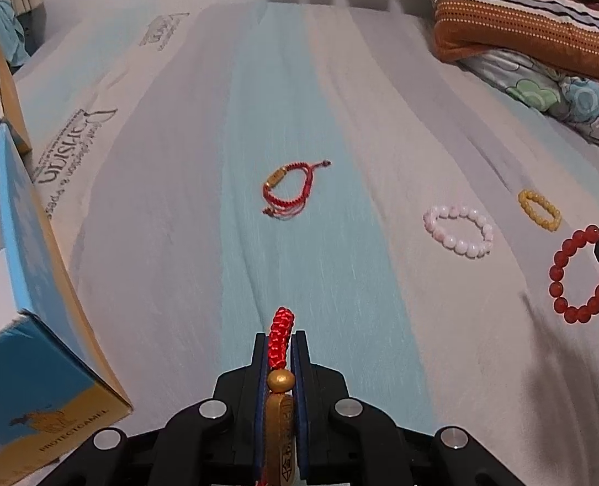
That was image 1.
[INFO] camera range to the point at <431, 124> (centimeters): 47.9
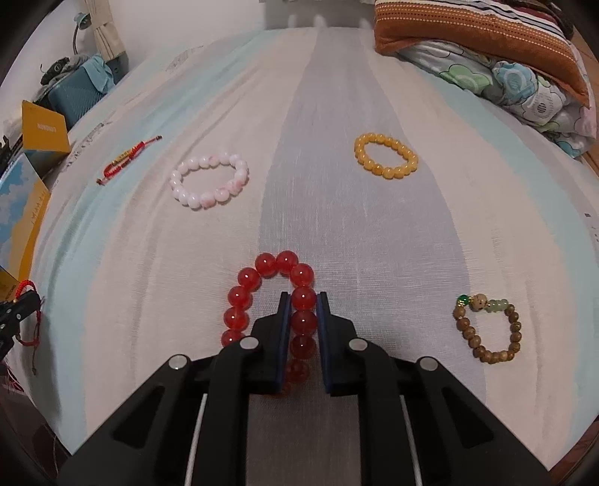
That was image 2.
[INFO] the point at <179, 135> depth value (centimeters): 24.2
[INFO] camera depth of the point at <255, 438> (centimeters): 9.1
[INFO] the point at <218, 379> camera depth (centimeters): 5.4
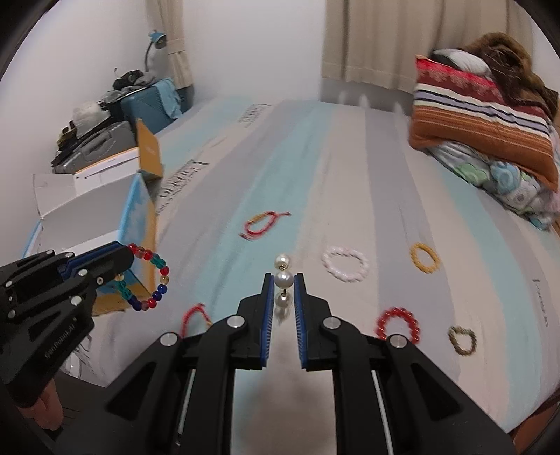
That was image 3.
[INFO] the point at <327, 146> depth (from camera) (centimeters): 68.5
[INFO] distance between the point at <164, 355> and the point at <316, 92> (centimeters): 126.1
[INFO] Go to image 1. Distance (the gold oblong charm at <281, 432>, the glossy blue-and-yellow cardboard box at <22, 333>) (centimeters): 9.5
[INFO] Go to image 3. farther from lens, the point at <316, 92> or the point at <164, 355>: point at <316, 92>
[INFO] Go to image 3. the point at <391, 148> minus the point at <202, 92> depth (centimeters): -42.2
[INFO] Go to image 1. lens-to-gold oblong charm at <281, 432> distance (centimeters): 8.5
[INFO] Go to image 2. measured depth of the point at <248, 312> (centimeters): 12.9
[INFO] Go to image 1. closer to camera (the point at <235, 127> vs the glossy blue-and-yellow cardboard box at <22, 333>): glossy blue-and-yellow cardboard box at <22, 333>
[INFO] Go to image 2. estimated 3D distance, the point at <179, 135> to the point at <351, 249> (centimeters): 25.8
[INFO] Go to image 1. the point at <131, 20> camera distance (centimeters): 77.4
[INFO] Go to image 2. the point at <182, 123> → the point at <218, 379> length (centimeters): 33.6
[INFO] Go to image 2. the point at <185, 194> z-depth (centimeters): 17.2
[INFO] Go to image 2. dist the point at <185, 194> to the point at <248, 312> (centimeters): 11.5
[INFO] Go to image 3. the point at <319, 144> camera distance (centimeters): 69.4
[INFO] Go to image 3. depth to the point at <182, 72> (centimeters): 92.0
